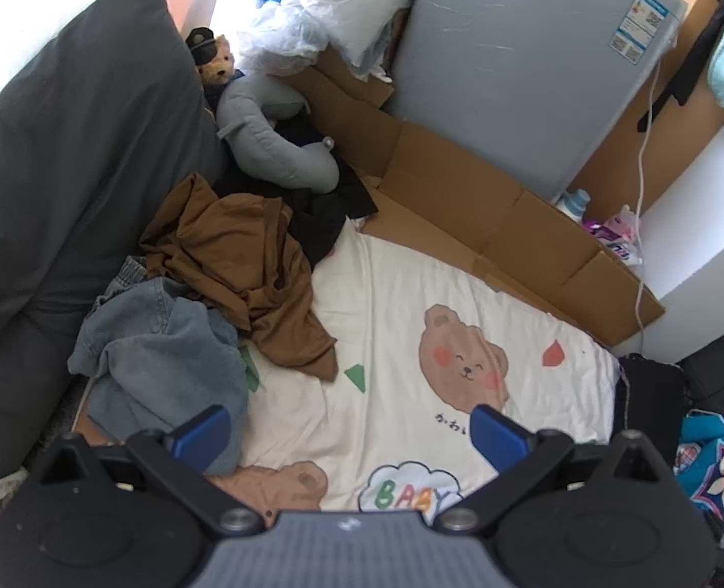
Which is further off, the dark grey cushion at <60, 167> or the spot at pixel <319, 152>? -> spot at pixel <319, 152>
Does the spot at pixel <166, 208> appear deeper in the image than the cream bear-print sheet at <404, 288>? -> no
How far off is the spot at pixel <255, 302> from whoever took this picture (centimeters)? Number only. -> 56.2
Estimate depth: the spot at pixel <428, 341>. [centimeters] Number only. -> 67.9
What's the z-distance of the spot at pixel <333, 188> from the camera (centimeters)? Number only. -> 69.9
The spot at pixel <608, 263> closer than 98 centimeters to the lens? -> yes
